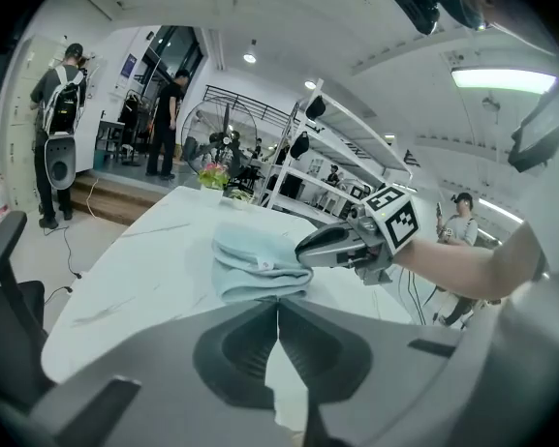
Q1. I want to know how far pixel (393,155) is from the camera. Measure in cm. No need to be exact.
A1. 161 centimetres

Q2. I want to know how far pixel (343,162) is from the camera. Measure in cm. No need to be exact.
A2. 185 centimetres

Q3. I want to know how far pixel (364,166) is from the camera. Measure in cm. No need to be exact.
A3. 159 centimetres

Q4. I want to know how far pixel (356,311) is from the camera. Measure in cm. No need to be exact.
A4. 27 centimetres

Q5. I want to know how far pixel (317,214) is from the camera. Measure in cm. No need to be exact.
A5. 177 centimetres

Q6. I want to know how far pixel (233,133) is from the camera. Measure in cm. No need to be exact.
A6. 124 centimetres

